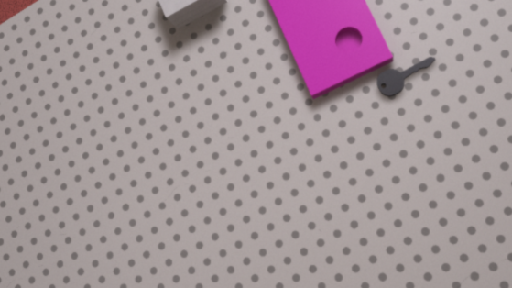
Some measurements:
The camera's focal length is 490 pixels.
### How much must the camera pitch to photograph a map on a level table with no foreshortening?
20°

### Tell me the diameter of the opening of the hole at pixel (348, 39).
0.021 meters

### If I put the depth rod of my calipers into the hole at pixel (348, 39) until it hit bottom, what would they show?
0.006 meters

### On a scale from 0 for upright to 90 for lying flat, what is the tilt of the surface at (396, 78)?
90°

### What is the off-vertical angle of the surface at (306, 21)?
90°

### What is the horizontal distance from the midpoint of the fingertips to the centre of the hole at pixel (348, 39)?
0.171 meters

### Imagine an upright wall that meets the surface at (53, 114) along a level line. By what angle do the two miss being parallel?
90°

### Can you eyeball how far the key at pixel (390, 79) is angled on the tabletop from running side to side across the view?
26°

